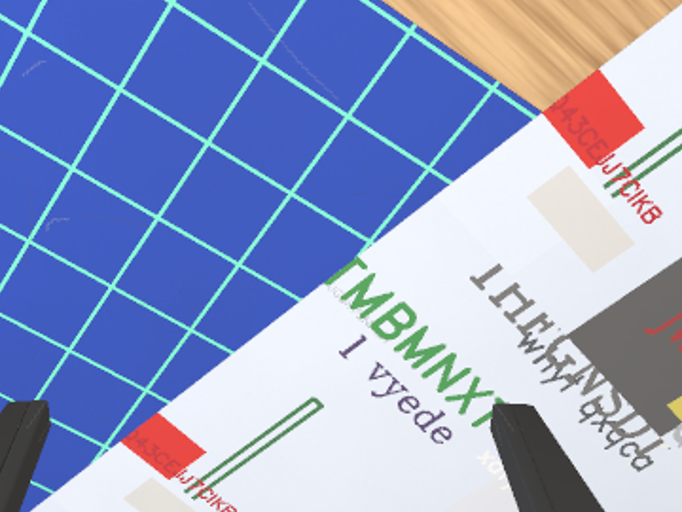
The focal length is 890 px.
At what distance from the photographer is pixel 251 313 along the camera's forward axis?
0.632 feet

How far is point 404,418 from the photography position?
208mm

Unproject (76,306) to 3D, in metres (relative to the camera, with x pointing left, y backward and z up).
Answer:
(0.057, -0.189, -0.011)

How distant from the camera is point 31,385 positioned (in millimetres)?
199

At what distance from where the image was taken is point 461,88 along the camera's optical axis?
17.1 cm

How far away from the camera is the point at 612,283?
193mm

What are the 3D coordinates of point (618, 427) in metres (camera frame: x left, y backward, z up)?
(-0.064, -0.212, -0.040)

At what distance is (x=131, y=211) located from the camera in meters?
0.179

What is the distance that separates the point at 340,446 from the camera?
211 millimetres

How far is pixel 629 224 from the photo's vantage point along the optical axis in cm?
18.7

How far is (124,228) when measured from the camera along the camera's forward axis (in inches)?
7.13

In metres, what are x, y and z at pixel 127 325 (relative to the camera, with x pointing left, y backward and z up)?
(0.047, -0.192, -0.015)
